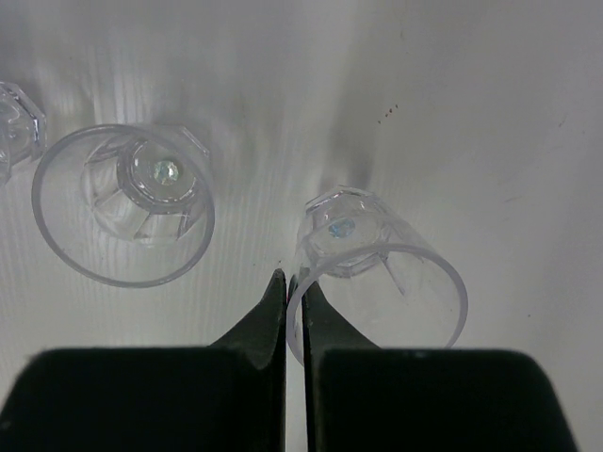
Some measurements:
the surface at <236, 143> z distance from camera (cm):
19.8
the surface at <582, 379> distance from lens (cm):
30.6
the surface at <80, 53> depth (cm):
17.3
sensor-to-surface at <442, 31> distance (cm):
18.9
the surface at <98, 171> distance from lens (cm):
19.5
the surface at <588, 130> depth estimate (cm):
22.0
